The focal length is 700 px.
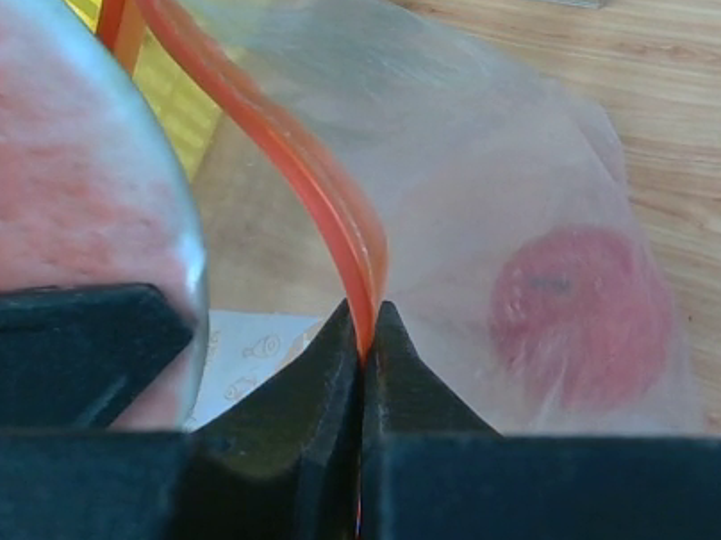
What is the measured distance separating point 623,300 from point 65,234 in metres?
0.281

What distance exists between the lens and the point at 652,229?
0.342 meters

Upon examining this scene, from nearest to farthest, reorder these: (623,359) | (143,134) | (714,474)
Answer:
(714,474)
(143,134)
(623,359)

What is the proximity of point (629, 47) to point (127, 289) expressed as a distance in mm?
340

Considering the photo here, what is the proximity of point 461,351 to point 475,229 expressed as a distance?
2.42 inches

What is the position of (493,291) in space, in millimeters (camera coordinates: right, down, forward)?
(65, 10, 339)

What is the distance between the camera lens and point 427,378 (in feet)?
0.327

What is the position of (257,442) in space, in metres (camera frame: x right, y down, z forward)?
(-0.011, 0.019, 0.077)

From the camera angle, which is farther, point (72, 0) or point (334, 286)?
point (334, 286)

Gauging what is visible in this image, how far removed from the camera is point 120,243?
111mm

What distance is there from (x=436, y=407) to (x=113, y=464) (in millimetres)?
60

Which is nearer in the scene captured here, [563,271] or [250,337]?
[563,271]

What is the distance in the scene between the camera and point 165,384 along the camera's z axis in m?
0.117

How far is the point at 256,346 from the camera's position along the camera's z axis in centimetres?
39.2

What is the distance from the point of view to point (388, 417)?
0.278ft

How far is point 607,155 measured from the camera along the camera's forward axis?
35.4 cm

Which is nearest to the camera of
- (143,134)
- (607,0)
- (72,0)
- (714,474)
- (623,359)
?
(714,474)

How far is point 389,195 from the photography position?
352 mm

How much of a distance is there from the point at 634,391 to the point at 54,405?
0.913 feet

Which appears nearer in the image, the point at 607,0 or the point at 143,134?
the point at 143,134

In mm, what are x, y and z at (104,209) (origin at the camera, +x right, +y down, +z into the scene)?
(-39, -9, 108)

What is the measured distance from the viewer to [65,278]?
0.360 ft

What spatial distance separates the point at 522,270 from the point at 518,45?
0.140m
